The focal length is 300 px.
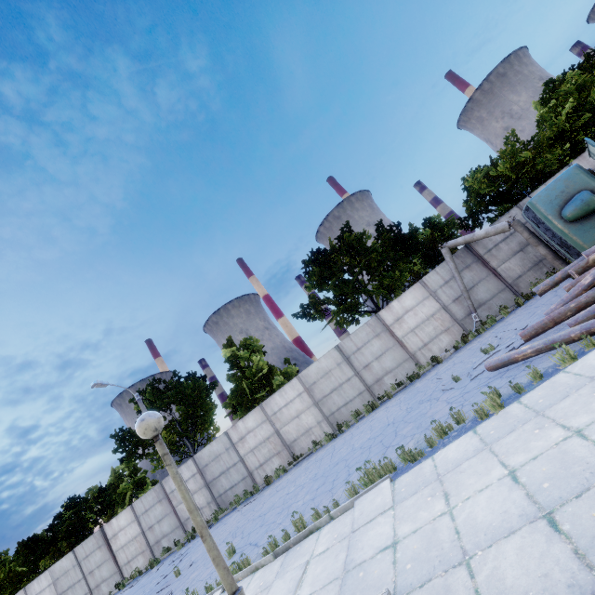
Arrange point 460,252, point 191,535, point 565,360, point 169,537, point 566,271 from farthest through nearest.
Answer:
point 169,537 > point 191,535 > point 460,252 > point 566,271 > point 565,360

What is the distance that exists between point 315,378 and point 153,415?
14.0 metres

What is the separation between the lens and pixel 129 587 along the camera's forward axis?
16969 mm

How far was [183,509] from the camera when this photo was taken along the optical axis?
18531 mm

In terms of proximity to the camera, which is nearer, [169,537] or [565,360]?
[565,360]

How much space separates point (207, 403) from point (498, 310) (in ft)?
71.2

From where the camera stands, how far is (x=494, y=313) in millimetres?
14742

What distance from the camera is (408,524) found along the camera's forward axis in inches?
184

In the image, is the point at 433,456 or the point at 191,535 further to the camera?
the point at 191,535

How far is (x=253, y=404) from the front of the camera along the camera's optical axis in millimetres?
19141

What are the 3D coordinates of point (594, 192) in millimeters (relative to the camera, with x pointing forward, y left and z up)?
(10289, -10273, 3617)

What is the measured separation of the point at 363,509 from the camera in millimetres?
6051

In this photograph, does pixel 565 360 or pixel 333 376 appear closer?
pixel 565 360

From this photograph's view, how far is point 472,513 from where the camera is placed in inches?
156

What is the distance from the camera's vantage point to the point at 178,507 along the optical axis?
18.7 metres

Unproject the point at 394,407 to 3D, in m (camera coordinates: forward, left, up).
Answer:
(12.39, -4.05, -4.59)

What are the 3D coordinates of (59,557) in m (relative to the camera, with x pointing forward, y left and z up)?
(25.31, 20.21, -22.11)

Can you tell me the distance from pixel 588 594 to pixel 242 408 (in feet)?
61.7

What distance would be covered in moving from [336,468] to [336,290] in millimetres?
11064

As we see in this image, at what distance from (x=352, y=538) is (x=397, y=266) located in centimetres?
1652

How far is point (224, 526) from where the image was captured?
14156mm

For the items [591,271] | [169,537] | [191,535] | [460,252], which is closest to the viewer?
[591,271]

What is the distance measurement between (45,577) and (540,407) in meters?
32.8
